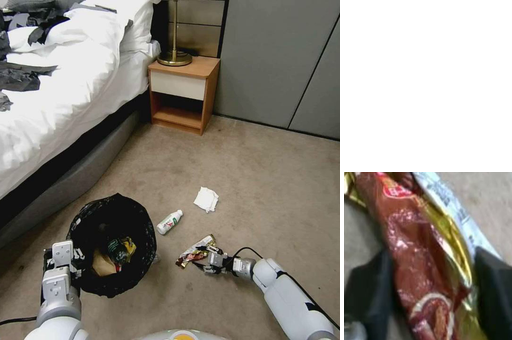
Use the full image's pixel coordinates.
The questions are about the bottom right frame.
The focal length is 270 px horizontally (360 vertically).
Which sits further from the lens, the gold-brown snack wrapper at <421, 240> or pixel <496, 191>? Reply in plain English.
The more distant is pixel <496, 191>.

Depth to pixel <412, 272>, please. I need it in m. Reply in plain English.
0.13 m.

Need the closer of pixel <360, 332> and pixel <439, 329> to the camera. Reply in plain English.
I'd say pixel <360, 332>.

Judge whether pixel <408, 206> lies more than 0.08 m away from the camera.
Yes.

Depth estimate for pixel <435, 245>, please. I need it in m. Reply in plain English.
Looks like 0.13 m.

Work out how far pixel <435, 315> is from the camera's viewpoint. I need it in m. Reply in plain English.
0.13 m.

distance the gold-brown snack wrapper at <421, 240> and pixel <435, 315>
I need it in m. Reply in plain English.
0.03 m or so.

